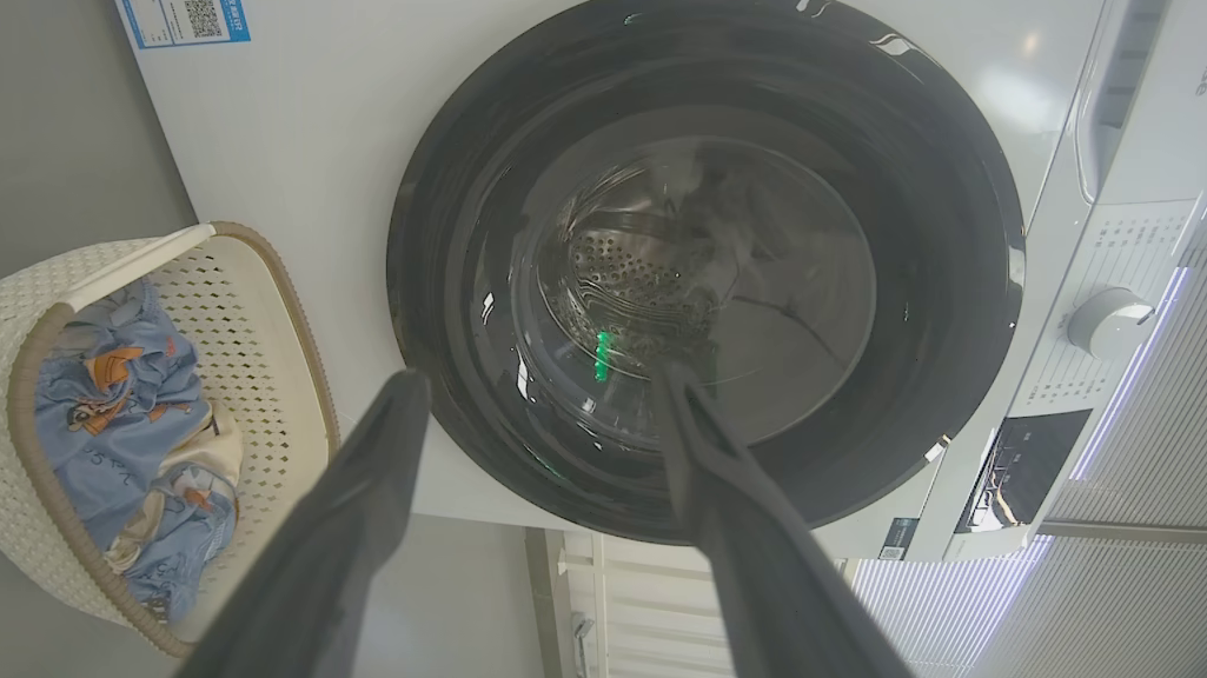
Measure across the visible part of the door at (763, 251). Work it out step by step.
True span ≈ 46.4 cm
Opposite edges: (389, 301), (1019, 217)
Apparent span = √((1019 - 389)² + (301 - 217)²) = 636 px
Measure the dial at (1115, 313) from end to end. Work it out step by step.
True span ≈ 5.4 cm
Opposite edges: (1090, 354), (1129, 291)
Apparent span = √((1129 - 1090)² + (354 - 291)²) = 74 px
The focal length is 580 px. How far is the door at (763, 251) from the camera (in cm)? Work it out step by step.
Distance from the camera = focal length × true span / apparent span = 580 × 46.4 / 636 = 42.3 cm
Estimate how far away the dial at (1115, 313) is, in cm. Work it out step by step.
Distance from the camera = focal length × true span / apparent span = 580 × 5.4 / 74 = 42.3 cm
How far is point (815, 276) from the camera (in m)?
0.468
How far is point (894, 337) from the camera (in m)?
0.446
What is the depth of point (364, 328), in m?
0.556
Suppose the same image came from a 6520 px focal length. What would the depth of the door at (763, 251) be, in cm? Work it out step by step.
Distance from the camera = focal length × true span / apparent span = 6520 × 46.4 / 636 = 475.7 cm
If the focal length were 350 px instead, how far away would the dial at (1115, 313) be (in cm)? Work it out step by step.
Distance from the camera = focal length × true span / apparent span = 350 × 5.4 / 74 = 25.5 cm
